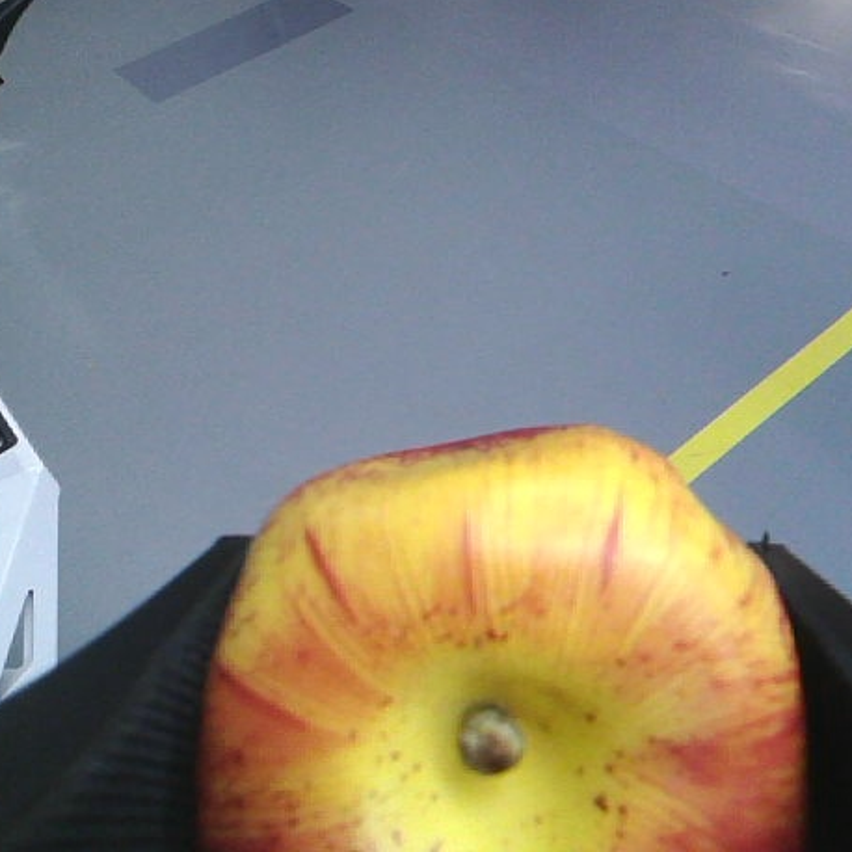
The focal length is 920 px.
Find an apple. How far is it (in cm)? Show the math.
Pixel: (497, 642)
Opposite edges: (220, 639), (791, 639)
Apparent size = 791 - 220 = 571 px
Actual size ≈ 5.8 cm
Distance = focal length · actual size / apparent size = 920 · 5.8 / 571 = 9.3 cm
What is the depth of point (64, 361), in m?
1.688
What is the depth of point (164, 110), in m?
2.265
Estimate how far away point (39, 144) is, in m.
2.232
